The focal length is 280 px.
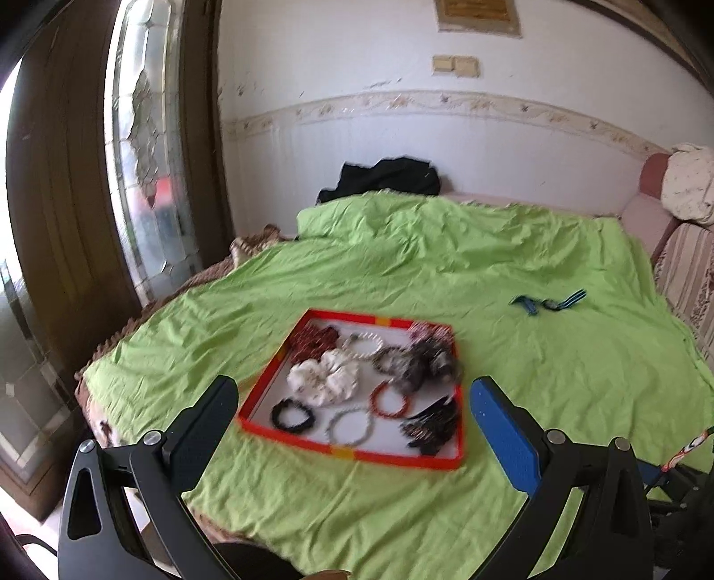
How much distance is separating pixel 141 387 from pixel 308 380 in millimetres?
294

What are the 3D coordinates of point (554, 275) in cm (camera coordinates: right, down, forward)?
(52.7, -6.1, 58.6)

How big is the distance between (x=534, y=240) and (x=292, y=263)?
655 mm

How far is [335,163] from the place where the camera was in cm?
101.6

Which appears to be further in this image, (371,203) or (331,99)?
(331,99)

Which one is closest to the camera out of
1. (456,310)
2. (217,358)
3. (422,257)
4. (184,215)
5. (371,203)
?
(217,358)

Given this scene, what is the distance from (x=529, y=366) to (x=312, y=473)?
1.205 feet

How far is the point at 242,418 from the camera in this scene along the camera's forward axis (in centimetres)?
30.0

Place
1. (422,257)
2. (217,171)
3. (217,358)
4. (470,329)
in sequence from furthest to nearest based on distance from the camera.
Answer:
(217,171) > (422,257) > (470,329) > (217,358)

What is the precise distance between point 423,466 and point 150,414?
0.378m

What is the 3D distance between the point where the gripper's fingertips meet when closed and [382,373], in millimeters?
273

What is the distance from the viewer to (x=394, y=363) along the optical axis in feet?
1.264

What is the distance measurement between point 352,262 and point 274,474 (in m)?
0.531

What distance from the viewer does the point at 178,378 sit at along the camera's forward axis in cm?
35.4

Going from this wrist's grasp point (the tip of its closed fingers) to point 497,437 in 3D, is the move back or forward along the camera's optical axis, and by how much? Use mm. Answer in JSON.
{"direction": "back", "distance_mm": 52}

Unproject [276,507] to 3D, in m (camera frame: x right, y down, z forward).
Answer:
(-0.080, 0.210, 0.209)

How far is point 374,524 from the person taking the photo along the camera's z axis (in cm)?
19.7

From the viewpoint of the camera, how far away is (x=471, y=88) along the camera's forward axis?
0.698 m

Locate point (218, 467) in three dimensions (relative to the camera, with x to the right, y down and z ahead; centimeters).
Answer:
(-15.8, 19.6, 24.4)

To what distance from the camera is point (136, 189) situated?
0.720 m

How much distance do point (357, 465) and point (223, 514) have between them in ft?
0.536

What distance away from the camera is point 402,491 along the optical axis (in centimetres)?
22.7

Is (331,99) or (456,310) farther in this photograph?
(331,99)

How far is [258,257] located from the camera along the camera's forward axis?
2.394ft

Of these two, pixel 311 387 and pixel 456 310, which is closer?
pixel 311 387

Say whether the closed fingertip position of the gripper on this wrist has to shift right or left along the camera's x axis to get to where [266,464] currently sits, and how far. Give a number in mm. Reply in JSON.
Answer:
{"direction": "left", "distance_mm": 99}

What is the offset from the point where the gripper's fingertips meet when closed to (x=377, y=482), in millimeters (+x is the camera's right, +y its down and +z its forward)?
(24, 159, 112)
